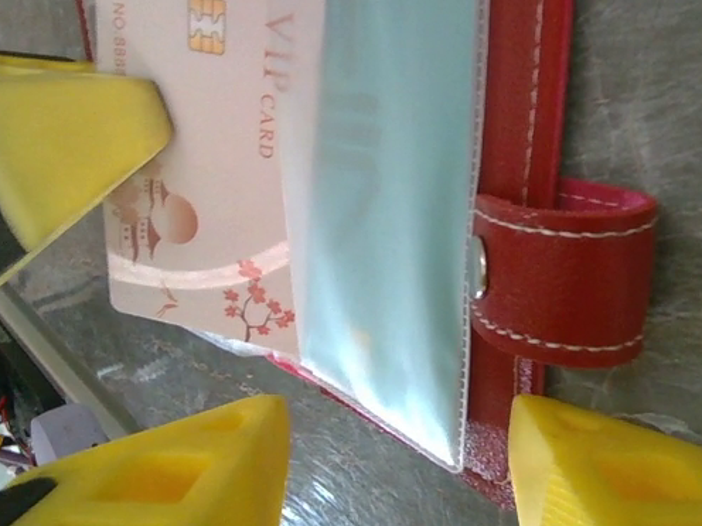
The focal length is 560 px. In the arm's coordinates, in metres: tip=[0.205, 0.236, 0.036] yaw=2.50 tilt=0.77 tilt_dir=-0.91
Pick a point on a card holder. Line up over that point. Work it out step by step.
Card holder: pixel (566, 245)
Going straight down, the gripper lands at: (449, 388)
Offset right in the picture ≈ 0.023 m
Offset up in the picture ≈ 0.035 m
Picture right, in the arm's axes = (cos(yaw), sin(yaw)) = (cos(2.50), sin(2.50)) = (-0.801, 0.598)
Picture up, in the arm's axes = (-sin(yaw), cos(yaw)) = (-0.598, -0.801)
Move = offset right × picture right + offset up × picture up = 0.023 × (-0.801, 0.598) + 0.035 × (-0.598, -0.801) = (-0.039, -0.014) m
New position = tip + move = (0.205, 0.236) + (-0.039, -0.014) = (0.166, 0.222) m
Distance to move = √((-0.039)² + (-0.014)²) = 0.041 m
Lined up before moving (within 0.02 m)? 0.041 ≥ 0.02, so no
